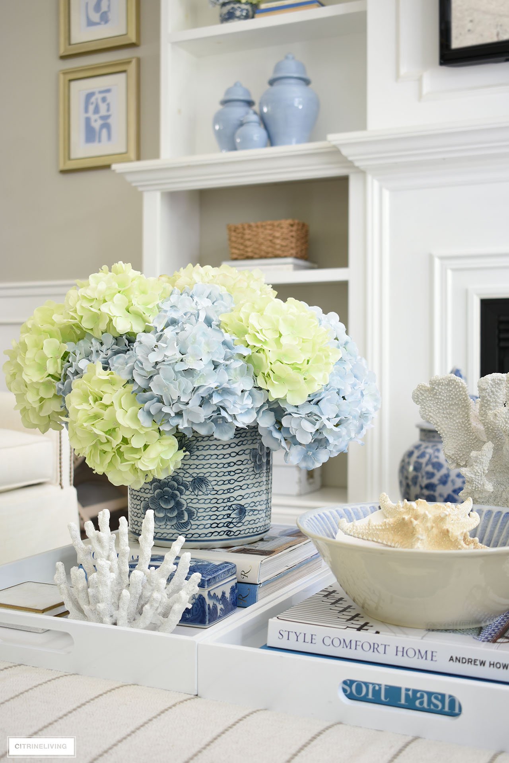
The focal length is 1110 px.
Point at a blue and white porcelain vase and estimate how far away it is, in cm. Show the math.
Pixel: (210, 493)
Endpoints: (131, 530), (271, 466)
Span in the image = √((271 - 131)² + (530 - 466)²) = 154 px
Real span ≈ 21.0 cm
Depth = focal length × real span / span in the image = 1110 × 21.0 / 154 = 151.4 cm
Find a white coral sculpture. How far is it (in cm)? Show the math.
Pixel: (123, 586)
Endpoints: (59, 561), (190, 596)
Span in the image = √((190 - 59)² + (596 - 561)²) = 136 px
Real span ≈ 15.9 cm
Depth = focal length × real span / span in the image = 1110 × 15.9 / 136 = 129.8 cm
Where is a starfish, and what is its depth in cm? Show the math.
Pixel: (416, 525)
Endpoints: (340, 523), (476, 526)
Span in the image = √((476 - 340)² + (526 - 523)²) = 136 px
Real span ≈ 15.0 cm
Depth = focal length × real span / span in the image = 1110 × 15.0 / 136 = 122.4 cm
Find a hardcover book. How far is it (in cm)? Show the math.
Pixel: (263, 554)
Endpoints: (195, 558), (313, 546)
Span in the image = √((313 - 195)² + (558 - 546)²) = 119 px
Real span ≈ 16.0 cm
Depth = focal length × real span / span in the image = 1110 × 16.0 / 119 = 149.2 cm
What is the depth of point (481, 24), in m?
2.85
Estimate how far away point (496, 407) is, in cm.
155.0
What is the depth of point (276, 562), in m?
1.48
